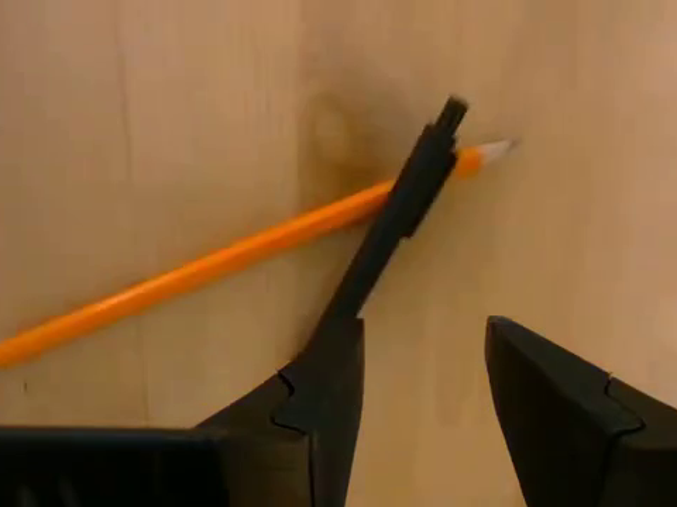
how far away is pixel column 343, row 159 from the camera in this shot
Measure in centimeters. Format: JSON
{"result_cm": 13.8}
What depth would a depth sensor at the camera report for pixel column 426, row 340 (centimeters)? Format: JSON
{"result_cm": 15.7}
Say which is more distant from the camera: pixel column 222, row 171 or pixel column 442, row 354. Format: JSON
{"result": "pixel column 442, row 354"}
Could you estimate how far pixel column 617, row 217 is from the camera (centimeters)? Format: JSON
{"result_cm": 15.2}
Pixel column 343, row 159 from pixel column 222, row 171, distance (centimeters)? Format: JSON
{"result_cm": 3.6}
